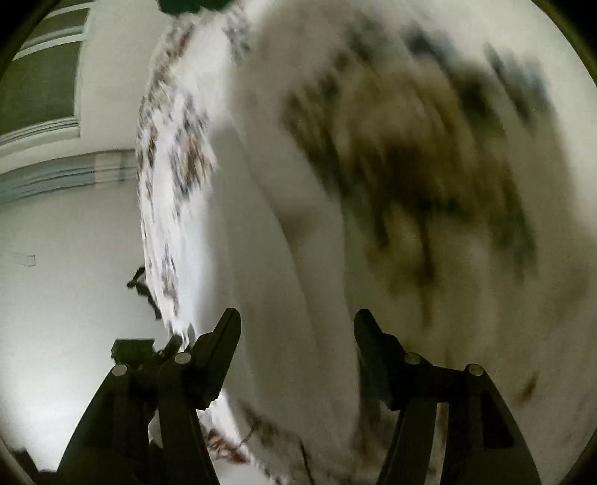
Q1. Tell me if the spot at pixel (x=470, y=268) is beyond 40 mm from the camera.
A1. Yes.

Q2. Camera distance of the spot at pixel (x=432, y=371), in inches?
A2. About 2.6 in.

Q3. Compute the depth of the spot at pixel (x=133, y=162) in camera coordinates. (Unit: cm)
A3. About 107.2 cm.

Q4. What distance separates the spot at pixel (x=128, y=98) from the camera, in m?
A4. About 0.659 m.

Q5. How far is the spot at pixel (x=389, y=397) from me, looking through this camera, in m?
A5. About 0.064 m.

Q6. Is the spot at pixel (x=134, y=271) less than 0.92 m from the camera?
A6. No.

